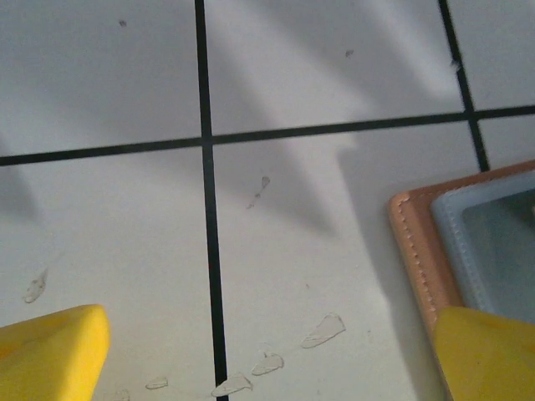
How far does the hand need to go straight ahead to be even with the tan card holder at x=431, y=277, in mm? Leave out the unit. 17
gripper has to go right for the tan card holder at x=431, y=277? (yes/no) yes
